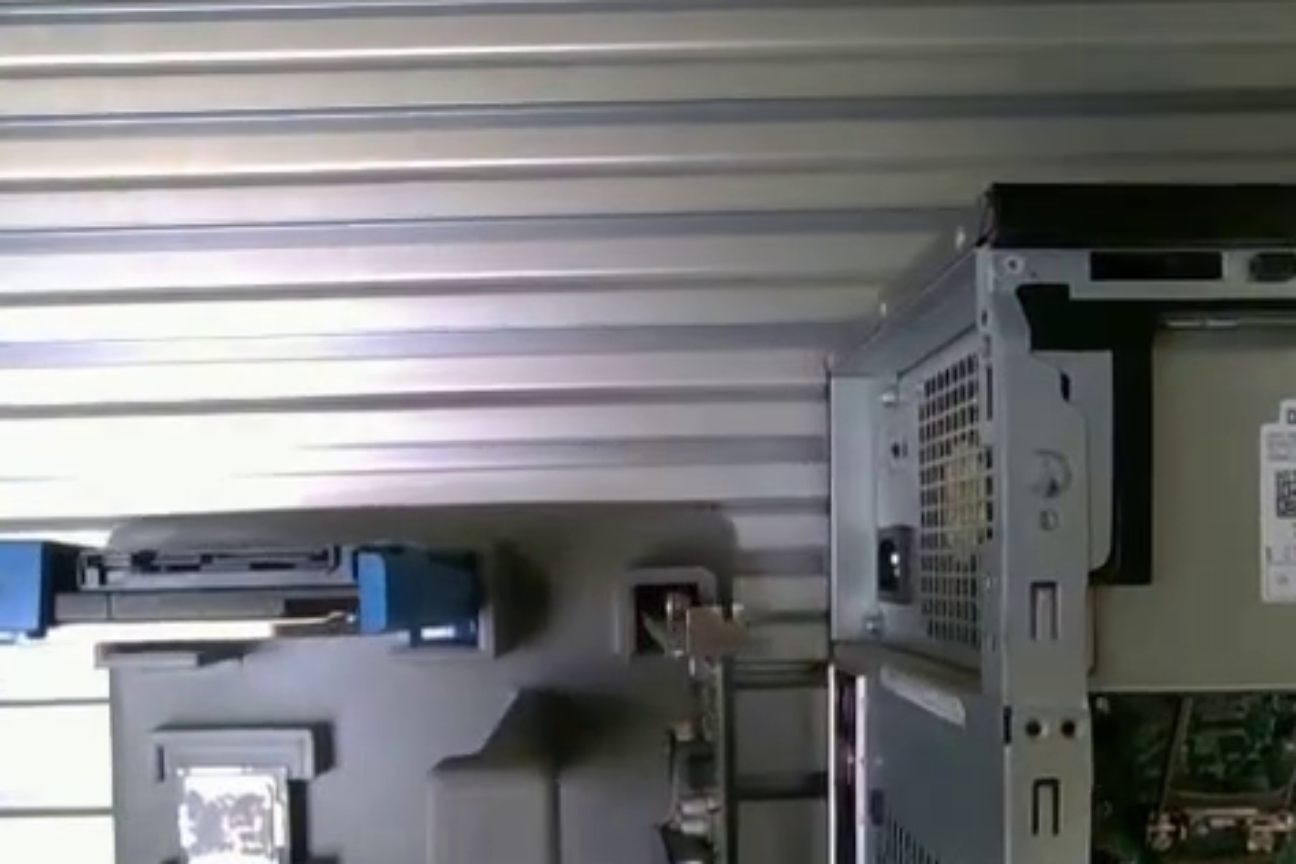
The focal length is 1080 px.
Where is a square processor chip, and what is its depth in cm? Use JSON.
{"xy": [231, 805], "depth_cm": 36.0}
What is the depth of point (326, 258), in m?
0.38
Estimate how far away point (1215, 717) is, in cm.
36.7
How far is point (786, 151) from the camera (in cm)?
37.7
